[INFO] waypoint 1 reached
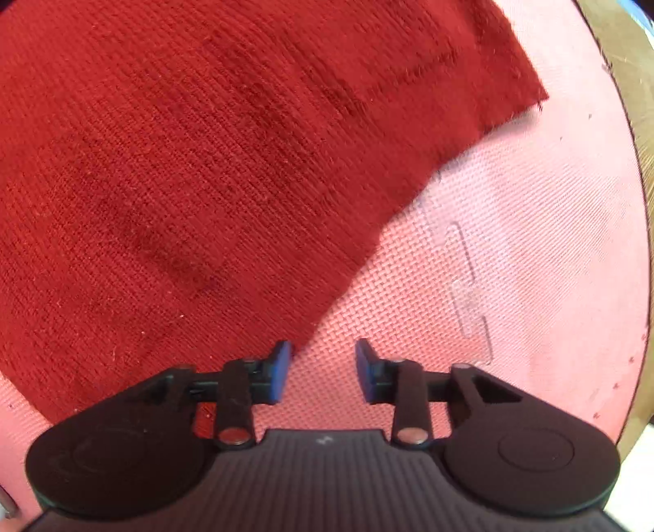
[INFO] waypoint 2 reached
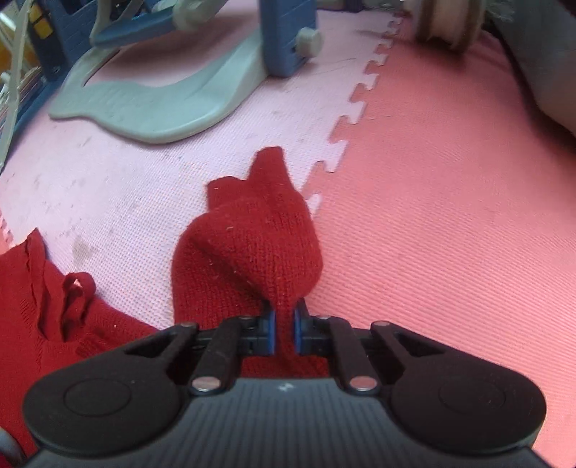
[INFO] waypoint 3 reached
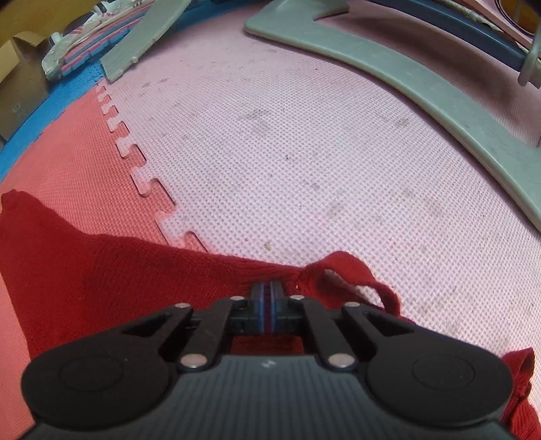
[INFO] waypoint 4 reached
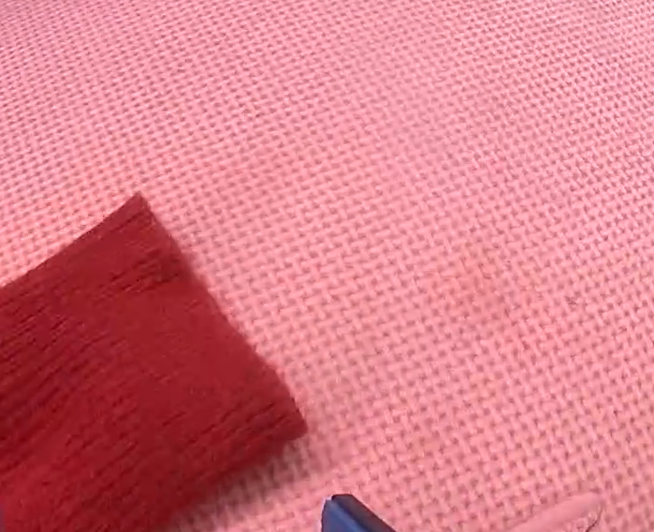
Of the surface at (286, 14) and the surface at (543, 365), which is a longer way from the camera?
surface at (286, 14)
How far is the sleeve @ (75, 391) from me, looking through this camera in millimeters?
167
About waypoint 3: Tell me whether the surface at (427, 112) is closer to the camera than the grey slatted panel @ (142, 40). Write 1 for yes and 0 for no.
1
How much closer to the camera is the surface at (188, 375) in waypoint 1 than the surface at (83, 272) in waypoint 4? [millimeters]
104
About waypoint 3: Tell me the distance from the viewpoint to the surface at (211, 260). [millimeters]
152
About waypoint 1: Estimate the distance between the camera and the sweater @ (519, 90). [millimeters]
195
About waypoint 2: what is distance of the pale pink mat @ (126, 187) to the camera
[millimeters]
294
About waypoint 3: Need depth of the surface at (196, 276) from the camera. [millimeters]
149
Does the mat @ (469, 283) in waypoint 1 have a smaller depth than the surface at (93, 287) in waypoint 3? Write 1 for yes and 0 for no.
0
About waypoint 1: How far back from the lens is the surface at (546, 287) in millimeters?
241
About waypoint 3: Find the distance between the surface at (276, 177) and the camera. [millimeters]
213
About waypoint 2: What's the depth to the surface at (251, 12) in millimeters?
502
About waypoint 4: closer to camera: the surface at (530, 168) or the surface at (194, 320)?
surface at (194, 320)
